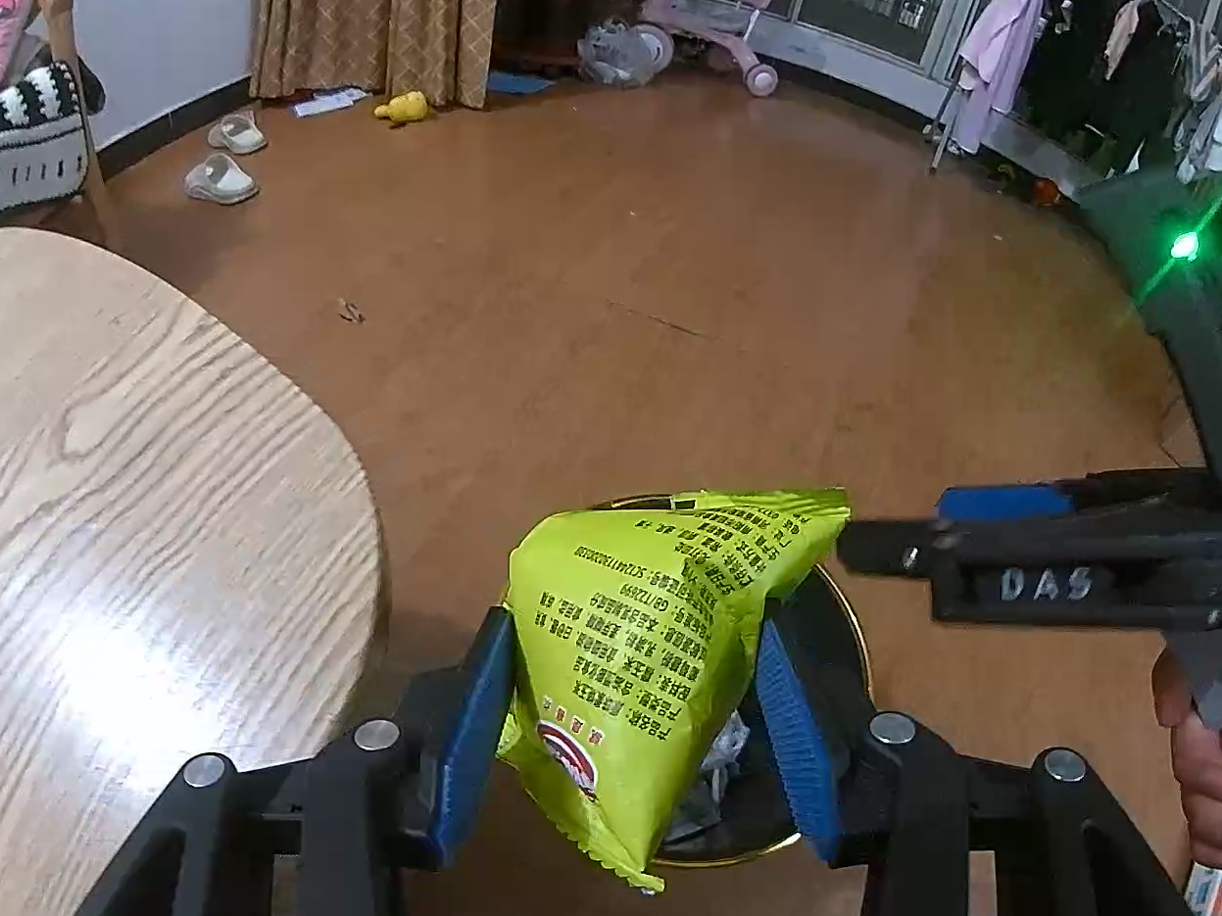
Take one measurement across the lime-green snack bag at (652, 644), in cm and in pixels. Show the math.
Physical span ≈ 4.9 cm
Edges: (510, 574), (745, 691)
Apparent span = √((745 - 510)² + (691 - 574)²) = 263 px
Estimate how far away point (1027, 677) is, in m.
0.648
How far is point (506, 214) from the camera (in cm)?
110.9
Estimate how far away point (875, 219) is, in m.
1.464
